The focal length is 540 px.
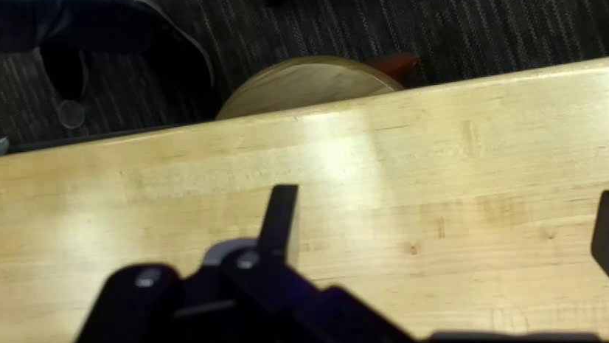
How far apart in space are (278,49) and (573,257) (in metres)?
1.055

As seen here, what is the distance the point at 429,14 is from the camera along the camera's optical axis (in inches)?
47.55

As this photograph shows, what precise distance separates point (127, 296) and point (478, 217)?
0.299m

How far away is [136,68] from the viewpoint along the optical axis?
1.420m

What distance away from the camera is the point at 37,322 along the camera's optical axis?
47.7cm

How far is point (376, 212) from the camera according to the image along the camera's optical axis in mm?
381

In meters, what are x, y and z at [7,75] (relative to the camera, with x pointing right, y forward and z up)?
(-0.799, 1.534, 0.262)

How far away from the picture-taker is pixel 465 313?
14.81 inches

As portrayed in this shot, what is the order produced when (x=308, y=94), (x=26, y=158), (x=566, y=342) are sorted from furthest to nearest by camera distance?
(x=308, y=94) > (x=26, y=158) > (x=566, y=342)

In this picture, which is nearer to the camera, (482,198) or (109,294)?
(109,294)

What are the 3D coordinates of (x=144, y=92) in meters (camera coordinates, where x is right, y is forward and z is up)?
(-0.408, 1.427, 0.204)

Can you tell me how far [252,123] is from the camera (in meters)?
0.396

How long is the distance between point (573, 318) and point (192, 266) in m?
0.279

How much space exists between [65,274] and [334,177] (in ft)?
0.791

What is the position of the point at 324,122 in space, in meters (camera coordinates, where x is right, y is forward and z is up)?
(0.015, 0.379, 0.034)

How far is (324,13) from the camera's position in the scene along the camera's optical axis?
49.91 inches

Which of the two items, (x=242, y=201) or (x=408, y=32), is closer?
(x=242, y=201)

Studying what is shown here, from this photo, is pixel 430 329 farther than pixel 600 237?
Yes

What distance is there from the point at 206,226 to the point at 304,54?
93.9 cm

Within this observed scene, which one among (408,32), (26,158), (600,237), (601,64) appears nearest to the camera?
(600,237)

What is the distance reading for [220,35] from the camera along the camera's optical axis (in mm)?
1342

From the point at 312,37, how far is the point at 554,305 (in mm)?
1026

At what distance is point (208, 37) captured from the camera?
53.19 inches
